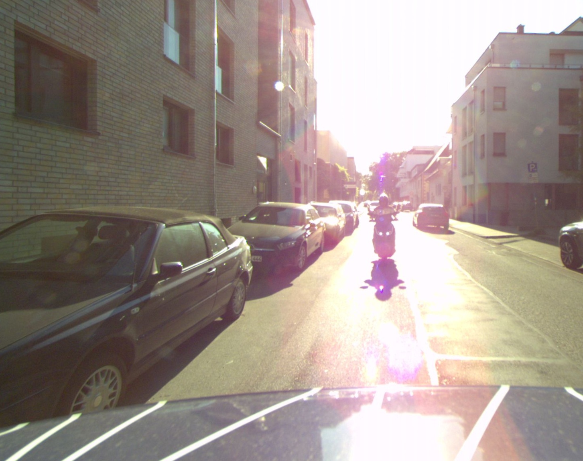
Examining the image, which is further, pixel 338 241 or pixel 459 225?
pixel 459 225

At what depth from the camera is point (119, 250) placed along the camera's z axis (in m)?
3.57

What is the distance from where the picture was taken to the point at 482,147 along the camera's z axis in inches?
848

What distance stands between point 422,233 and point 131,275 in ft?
54.2

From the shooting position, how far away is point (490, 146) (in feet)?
66.7

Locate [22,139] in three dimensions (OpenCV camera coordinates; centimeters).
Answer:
(-357, -129, 605)

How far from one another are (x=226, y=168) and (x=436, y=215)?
11343 millimetres

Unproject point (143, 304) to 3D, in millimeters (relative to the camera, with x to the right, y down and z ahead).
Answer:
(-1086, 556, 3268)

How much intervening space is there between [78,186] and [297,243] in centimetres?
386

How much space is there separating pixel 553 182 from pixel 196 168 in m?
20.8

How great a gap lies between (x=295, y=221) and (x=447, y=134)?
2881cm

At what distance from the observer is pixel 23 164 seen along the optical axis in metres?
6.04

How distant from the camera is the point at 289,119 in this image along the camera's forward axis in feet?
65.5

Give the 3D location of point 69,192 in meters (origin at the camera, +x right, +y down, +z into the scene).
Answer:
(-3.37, -0.63, 6.83)

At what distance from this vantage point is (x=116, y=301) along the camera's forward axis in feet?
10.3

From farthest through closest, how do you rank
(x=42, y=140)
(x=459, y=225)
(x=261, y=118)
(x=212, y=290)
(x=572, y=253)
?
1. (x=459, y=225)
2. (x=261, y=118)
3. (x=572, y=253)
4. (x=42, y=140)
5. (x=212, y=290)

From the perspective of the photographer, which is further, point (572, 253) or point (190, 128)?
point (190, 128)

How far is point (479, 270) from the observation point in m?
8.16

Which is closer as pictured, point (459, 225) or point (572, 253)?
point (572, 253)

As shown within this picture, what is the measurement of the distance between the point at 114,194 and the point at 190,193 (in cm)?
263

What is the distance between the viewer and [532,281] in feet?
22.3

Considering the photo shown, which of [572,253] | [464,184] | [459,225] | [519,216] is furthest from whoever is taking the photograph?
[464,184]

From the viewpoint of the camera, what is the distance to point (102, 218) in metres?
7.54
